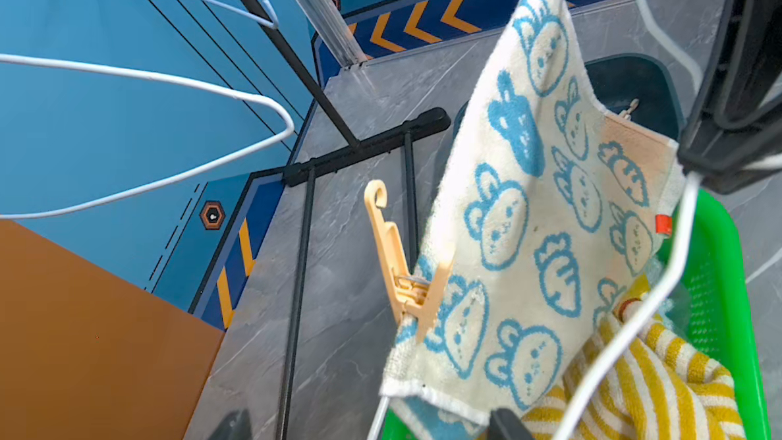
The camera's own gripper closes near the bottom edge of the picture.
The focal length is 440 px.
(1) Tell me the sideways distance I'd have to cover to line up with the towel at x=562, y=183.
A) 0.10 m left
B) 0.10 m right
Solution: B)
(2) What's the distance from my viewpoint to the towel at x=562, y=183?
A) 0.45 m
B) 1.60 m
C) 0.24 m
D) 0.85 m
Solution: C)
